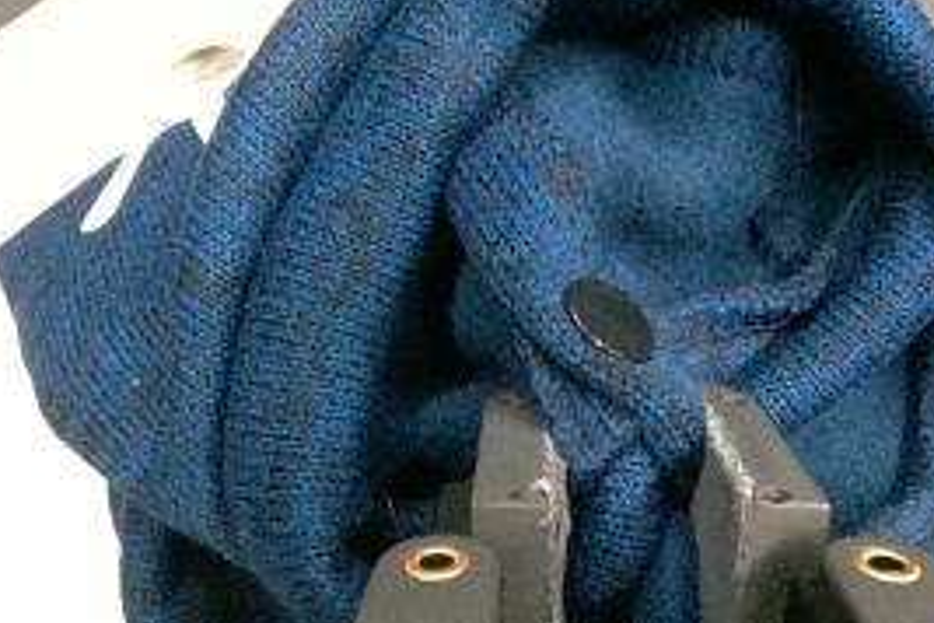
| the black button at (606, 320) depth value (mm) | 95 |
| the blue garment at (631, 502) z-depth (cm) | 9 |
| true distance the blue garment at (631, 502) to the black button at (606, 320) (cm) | 2 |
